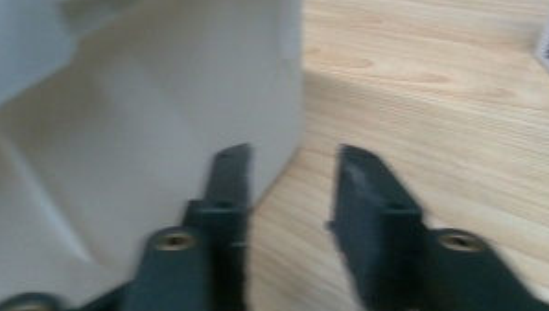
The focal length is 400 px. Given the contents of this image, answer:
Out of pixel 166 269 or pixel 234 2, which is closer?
pixel 166 269

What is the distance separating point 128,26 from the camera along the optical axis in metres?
0.09

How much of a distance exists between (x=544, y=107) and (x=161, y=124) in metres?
0.22

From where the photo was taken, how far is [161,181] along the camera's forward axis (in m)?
0.12

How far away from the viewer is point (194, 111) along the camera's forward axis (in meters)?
0.12

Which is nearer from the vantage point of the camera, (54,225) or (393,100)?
(54,225)

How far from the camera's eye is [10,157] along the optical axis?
0.250 ft

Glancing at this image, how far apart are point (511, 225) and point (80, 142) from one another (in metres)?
0.17

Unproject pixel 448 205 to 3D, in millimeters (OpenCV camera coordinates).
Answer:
(80, 23, 188)

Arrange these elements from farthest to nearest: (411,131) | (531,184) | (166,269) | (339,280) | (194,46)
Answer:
1. (411,131)
2. (531,184)
3. (339,280)
4. (194,46)
5. (166,269)

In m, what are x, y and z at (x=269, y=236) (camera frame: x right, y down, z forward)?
(-0.002, 0.037, 0.181)

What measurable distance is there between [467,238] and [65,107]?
0.08 m

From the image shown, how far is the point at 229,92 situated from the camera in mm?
136

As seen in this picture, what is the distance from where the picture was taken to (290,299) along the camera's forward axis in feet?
0.52

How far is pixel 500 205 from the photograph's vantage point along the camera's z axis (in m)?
0.19

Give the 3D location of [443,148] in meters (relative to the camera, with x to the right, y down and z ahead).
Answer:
(0.088, -0.004, 0.216)

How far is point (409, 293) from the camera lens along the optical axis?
0.258ft

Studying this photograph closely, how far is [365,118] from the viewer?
0.24m

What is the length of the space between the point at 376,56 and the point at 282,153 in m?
0.13

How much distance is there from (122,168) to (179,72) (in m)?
0.03

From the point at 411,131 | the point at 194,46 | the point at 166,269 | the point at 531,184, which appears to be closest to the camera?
the point at 166,269

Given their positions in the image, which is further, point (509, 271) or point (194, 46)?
point (194, 46)

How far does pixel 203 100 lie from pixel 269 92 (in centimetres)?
4.3
